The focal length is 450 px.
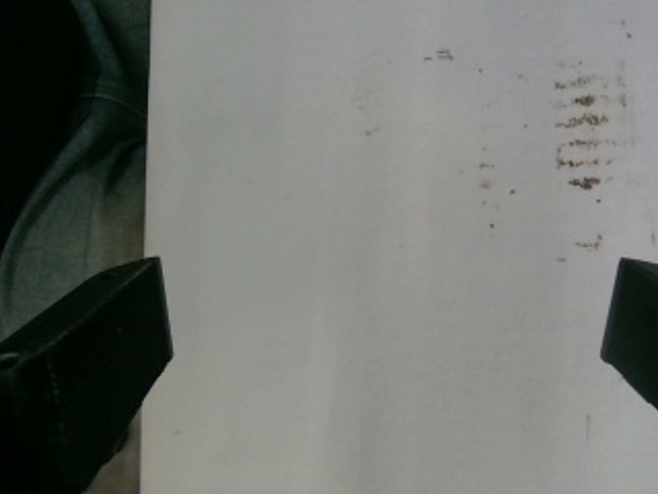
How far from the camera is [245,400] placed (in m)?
0.236

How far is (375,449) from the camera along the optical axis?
23.3 centimetres

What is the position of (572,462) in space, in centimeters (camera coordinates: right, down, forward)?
(12.8, 11.3, 23.0)

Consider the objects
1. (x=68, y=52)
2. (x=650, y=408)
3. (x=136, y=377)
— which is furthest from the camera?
(x=68, y=52)

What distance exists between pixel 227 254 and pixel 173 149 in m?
0.064

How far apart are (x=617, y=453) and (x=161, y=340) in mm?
249

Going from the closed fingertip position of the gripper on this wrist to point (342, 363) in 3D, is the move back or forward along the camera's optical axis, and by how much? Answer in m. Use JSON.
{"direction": "forward", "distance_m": 0.124}

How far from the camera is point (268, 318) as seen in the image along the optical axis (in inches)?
9.39

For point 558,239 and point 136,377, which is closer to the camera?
point 136,377

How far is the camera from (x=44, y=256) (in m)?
0.317

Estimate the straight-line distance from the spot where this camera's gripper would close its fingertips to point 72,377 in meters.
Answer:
0.069

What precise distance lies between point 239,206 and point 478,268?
13.2 centimetres

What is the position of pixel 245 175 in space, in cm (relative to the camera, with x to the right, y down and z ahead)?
(-4.5, -3.8, 24.3)

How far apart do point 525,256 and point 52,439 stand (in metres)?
0.227

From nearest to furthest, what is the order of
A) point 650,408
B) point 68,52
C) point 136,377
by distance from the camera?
point 136,377, point 650,408, point 68,52

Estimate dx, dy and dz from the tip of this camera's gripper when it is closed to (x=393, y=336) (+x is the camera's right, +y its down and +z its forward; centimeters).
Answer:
(2.2, 4.1, 12.4)

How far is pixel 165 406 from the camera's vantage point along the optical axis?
0.778 feet

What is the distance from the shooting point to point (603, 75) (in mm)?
240

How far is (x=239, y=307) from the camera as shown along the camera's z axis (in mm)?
239

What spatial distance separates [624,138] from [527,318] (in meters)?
0.112

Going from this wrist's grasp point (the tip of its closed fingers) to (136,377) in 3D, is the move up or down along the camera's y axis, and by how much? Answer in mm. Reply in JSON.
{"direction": "down", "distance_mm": 17}

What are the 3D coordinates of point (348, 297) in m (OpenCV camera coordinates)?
(0.011, 0.027, 0.238)

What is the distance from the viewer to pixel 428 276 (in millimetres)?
237

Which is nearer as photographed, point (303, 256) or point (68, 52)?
point (303, 256)

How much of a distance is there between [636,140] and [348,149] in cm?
15.8

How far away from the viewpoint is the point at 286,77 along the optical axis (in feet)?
0.803
